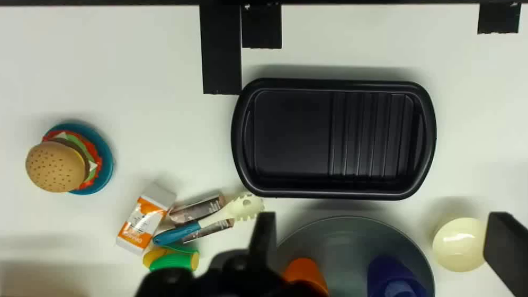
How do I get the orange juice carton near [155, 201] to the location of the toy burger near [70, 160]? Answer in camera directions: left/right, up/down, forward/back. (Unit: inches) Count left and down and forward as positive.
3.5, -2.0, -1.2
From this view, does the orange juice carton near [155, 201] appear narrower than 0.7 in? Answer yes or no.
No
